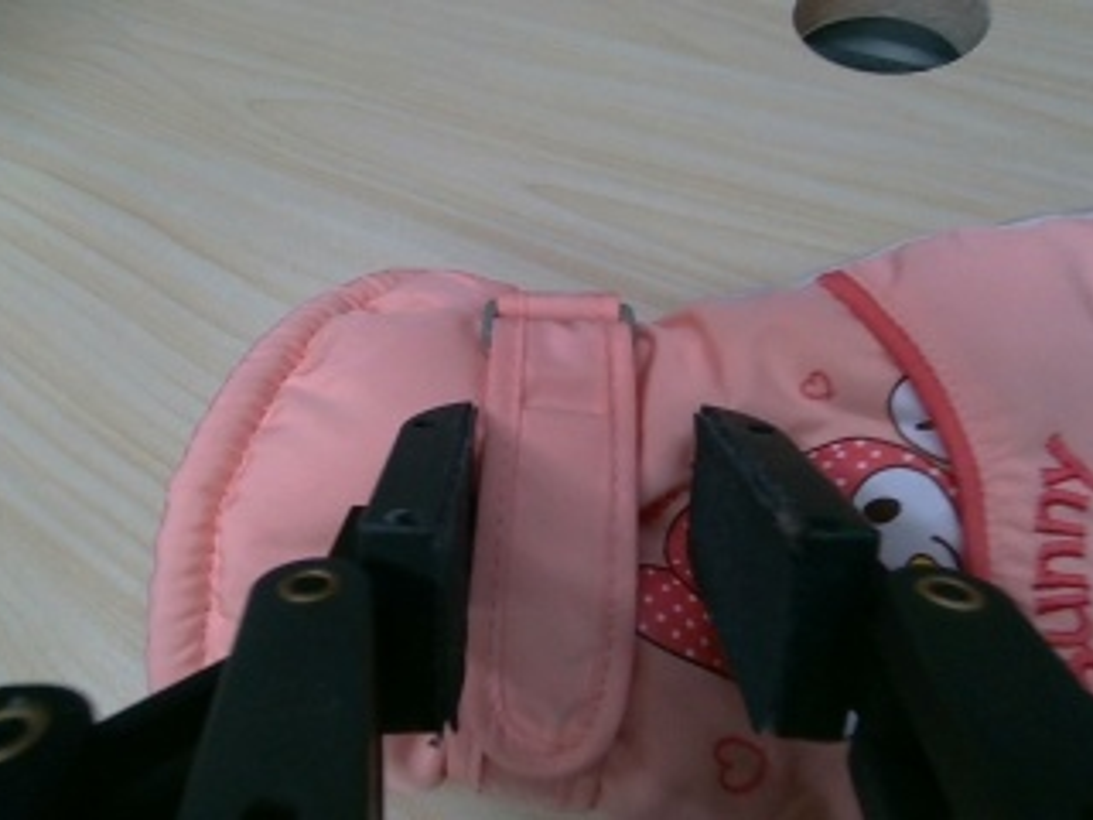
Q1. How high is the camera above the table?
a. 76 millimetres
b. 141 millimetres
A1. b.

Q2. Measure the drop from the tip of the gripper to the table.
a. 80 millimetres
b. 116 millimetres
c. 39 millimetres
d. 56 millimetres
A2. c.

